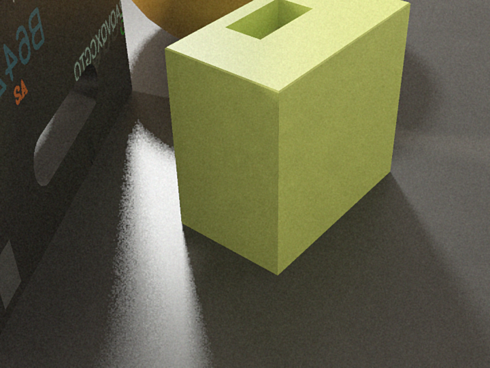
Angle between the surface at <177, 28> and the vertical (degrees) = 33 deg
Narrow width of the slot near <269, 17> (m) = 0.016 meters
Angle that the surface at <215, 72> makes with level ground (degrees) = 89 deg
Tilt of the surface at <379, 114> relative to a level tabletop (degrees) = 90 deg
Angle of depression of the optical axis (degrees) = 38 deg
